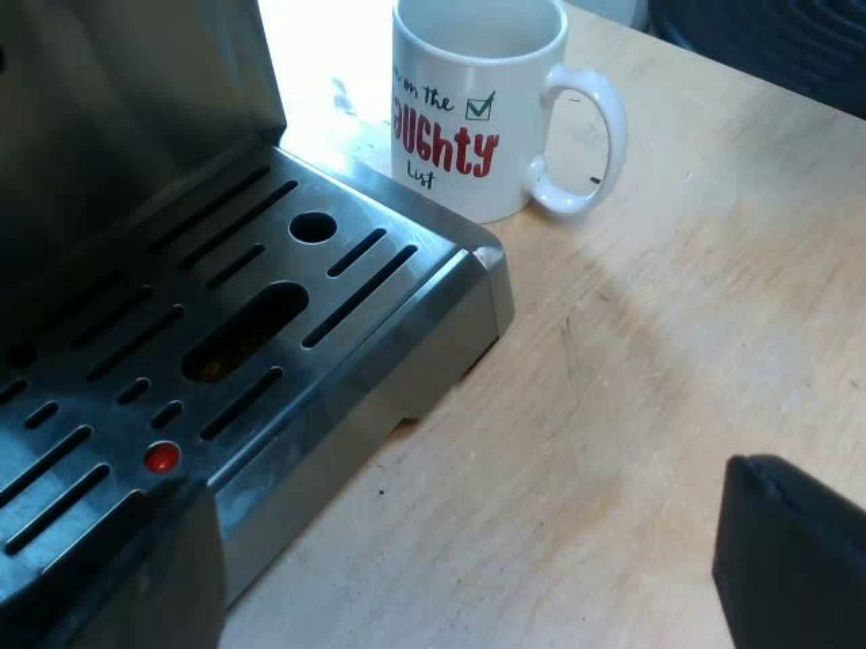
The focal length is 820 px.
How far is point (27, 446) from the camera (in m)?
0.256
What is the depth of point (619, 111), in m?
0.367
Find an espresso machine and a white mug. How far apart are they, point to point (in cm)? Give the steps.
Espresso machine: pixel (230, 310), depth ≈ 29.7 cm
White mug: pixel (482, 75), depth ≈ 35.4 cm
Offset in the image plane ≈ 13.9 cm
Depth offset = 35.4 − 29.7 = 5.7 cm
Distance = √(offset in the image plane² + depth offset²) = √(13.9² + 5.7²) = 15.0 cm
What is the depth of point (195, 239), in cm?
31.7
